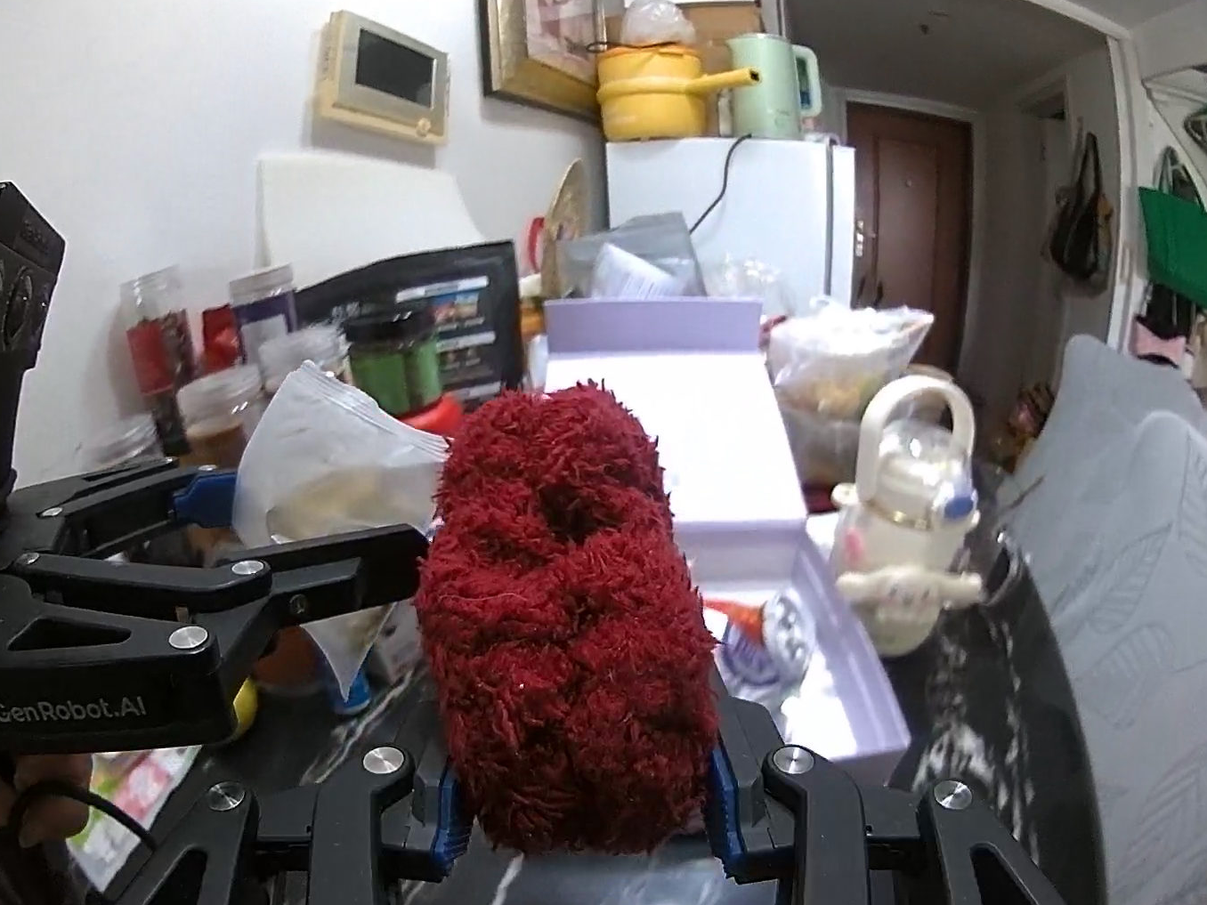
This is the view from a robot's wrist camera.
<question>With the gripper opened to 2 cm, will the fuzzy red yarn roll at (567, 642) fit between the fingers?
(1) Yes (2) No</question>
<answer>(2) No</answer>
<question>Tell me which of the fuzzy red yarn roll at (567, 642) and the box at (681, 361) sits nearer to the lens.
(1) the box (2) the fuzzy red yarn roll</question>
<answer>(2) the fuzzy red yarn roll</answer>
